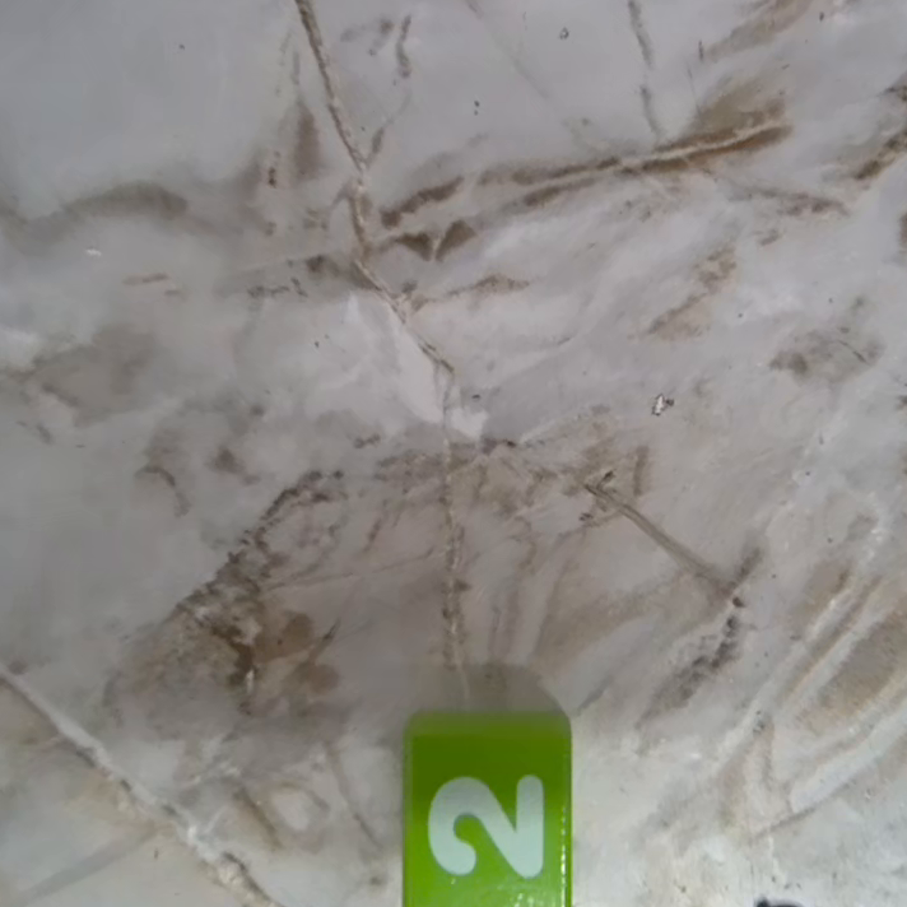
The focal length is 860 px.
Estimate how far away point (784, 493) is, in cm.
16.4
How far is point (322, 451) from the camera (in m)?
0.165
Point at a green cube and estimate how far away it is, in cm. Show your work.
Location: (483, 764)
Endpoints: (405, 814), (570, 814)
Span in the image = 570 - 405 = 165 px
True span ≈ 2.8 cm
Depth = focal length * true span / span in the image = 860 * 2.8 / 165 = 14.6 cm
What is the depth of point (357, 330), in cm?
16.5
